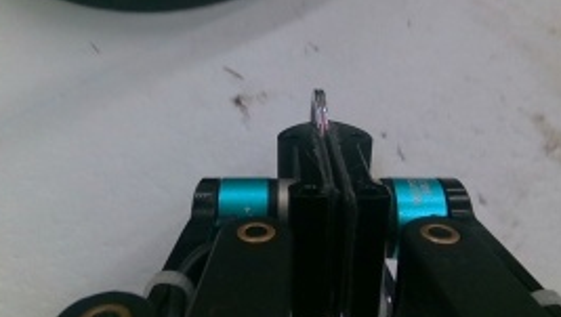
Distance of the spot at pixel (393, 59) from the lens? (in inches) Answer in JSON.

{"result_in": 7.1}

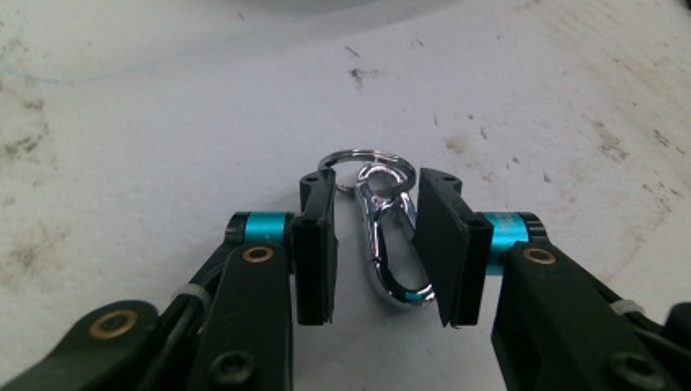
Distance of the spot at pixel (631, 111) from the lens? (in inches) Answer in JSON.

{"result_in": 6.7}

